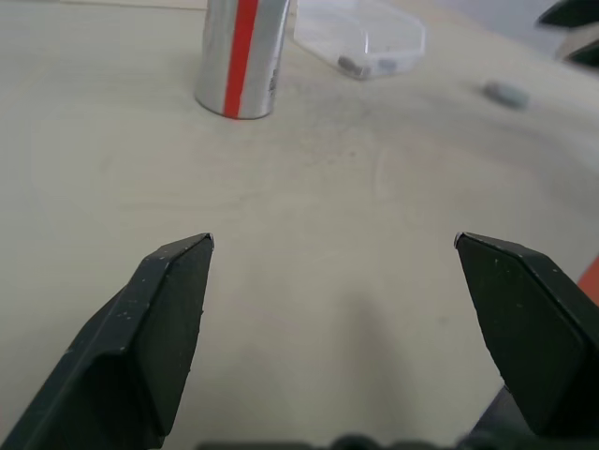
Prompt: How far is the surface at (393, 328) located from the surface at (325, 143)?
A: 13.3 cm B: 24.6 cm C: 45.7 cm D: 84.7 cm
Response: A

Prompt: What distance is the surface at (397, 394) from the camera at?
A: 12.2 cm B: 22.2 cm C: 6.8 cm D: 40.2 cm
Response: A

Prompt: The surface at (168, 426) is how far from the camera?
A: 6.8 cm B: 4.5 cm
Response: A

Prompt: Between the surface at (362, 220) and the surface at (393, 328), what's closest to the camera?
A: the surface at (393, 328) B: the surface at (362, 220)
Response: A

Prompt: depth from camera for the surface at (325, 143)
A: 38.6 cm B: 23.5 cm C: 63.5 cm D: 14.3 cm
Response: B

